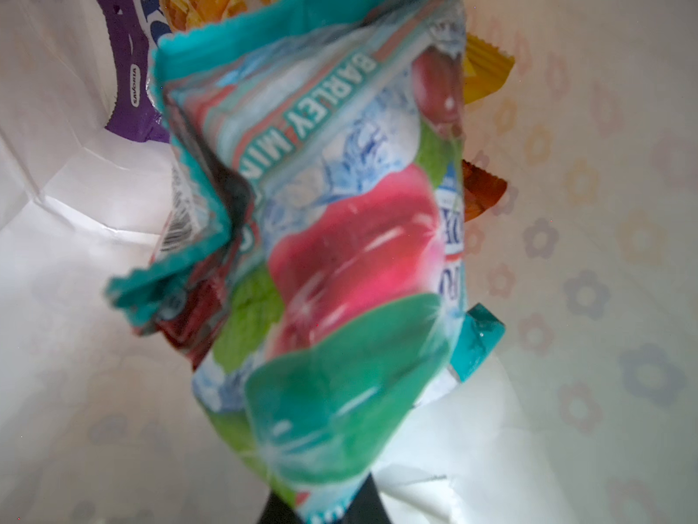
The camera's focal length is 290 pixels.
Quick one: the spot at 28,461 or the spot at 107,229, which is farther out from the camera? Answer: The spot at 107,229
Quick one: the spot at 547,494 or the spot at 171,444, which is farther out from the camera? Answer: The spot at 547,494
At what distance from the camera does the spot at 286,78 appear? Answer: 0.057 meters
What is the depth value of the spot at 251,25? Answer: 0.059 meters
Tell me the distance between the camera and the spot at 248,68. Answer: 0.060 meters
How far from the spot at 547,494 is the spot at 251,25? Answer: 0.176 meters
